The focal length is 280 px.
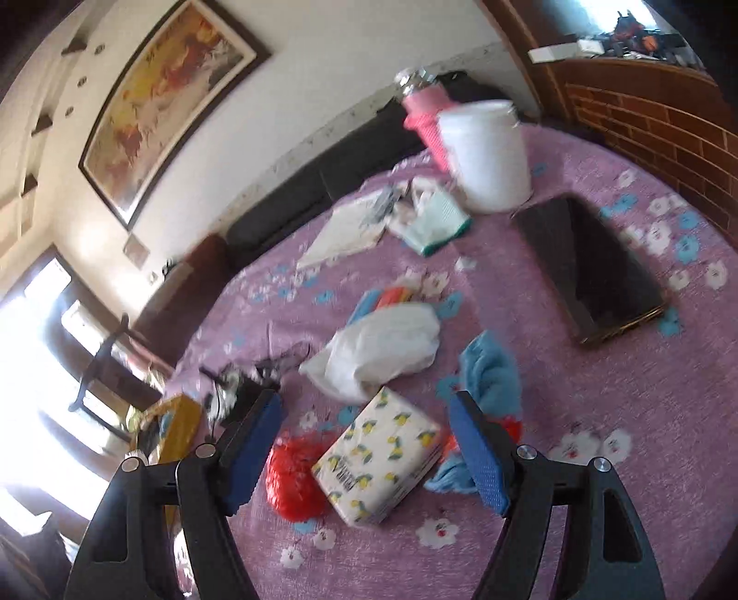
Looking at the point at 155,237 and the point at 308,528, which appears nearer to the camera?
the point at 308,528

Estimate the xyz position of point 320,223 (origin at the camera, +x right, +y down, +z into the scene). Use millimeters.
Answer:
(-100, -215, 610)

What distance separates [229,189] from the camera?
1.626 metres

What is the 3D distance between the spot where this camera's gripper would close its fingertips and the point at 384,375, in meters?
0.052

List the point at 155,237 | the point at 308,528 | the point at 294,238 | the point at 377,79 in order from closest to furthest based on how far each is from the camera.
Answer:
1. the point at 308,528
2. the point at 294,238
3. the point at 377,79
4. the point at 155,237

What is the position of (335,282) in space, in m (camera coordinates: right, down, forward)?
(-0.038, -0.046, 0.364)

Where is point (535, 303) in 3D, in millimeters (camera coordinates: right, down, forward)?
(118, -10, 171)

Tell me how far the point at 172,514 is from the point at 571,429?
0.415 m

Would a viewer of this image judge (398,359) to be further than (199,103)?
No

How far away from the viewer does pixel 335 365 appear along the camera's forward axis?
0.201 m

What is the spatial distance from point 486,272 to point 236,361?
351 mm

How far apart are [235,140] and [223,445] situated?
6.306 feet

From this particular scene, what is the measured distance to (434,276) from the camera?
0.809 ft

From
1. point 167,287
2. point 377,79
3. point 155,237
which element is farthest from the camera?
point 155,237

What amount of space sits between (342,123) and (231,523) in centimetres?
173.1

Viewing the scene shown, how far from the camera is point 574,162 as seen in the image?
19.3 centimetres

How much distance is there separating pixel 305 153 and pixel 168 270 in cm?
152.8

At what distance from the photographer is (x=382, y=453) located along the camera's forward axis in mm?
140

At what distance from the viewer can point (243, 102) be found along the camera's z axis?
1225 mm

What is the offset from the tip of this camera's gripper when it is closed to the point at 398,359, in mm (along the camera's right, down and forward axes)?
(21, -10, 51)

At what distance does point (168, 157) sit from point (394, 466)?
7.404 feet

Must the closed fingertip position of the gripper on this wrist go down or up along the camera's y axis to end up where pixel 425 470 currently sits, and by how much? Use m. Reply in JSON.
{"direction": "down", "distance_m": 0.044}

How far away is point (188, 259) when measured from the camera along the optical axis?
1.561 m

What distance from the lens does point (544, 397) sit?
0.129 meters

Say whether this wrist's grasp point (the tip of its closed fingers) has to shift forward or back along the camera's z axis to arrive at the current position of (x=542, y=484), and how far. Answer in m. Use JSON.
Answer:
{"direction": "back", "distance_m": 0.075}

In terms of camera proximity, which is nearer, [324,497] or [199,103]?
[324,497]

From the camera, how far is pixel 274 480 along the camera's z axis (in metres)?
0.160
